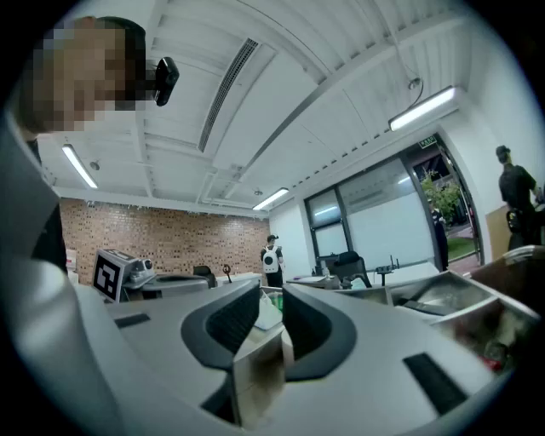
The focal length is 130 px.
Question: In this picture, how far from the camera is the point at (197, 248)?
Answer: ~2.81 meters

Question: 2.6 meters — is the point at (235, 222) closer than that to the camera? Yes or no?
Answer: no

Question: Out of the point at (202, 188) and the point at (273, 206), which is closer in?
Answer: the point at (202, 188)

